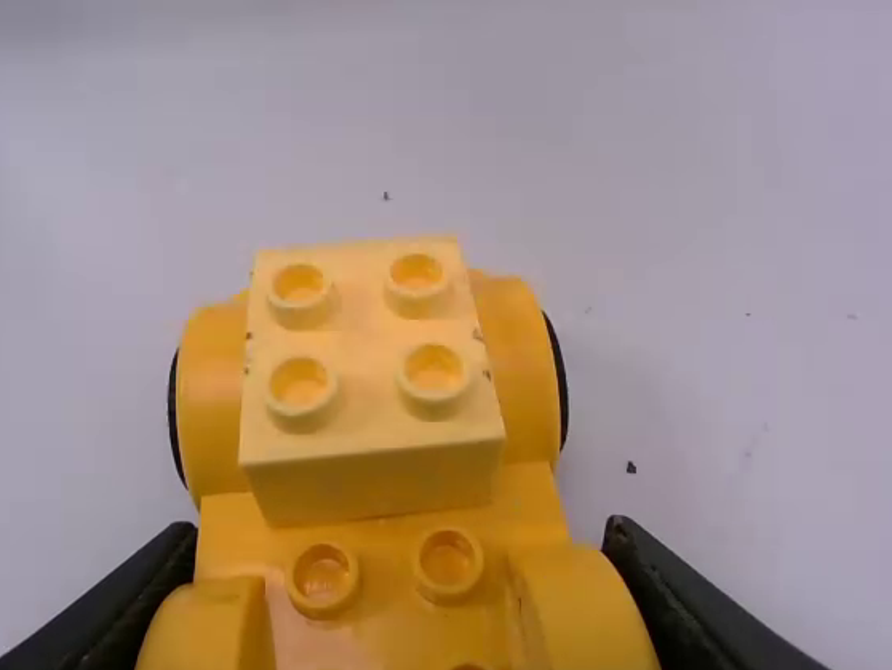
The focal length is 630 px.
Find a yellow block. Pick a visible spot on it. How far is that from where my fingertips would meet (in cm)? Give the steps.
Where the fingertips would meet: pixel (399, 557), depth ≈ 9.5 cm
Yellow block: pixel (370, 408), depth ≈ 7.6 cm
Ahead = object depth − fingertip depth = 7.6 − 9.5 = -1.9 cm
Right of the fingertips ≈ -0.4 cm
Down from the fingertips ≈ -2.5 cm
Distance = √(ahead² + right² + down²) = √((-1.9)² + (-0.4)² + (-2.5)²) = 3.2 cm
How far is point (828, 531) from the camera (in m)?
0.10
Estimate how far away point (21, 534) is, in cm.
11.2
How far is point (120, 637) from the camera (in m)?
0.07
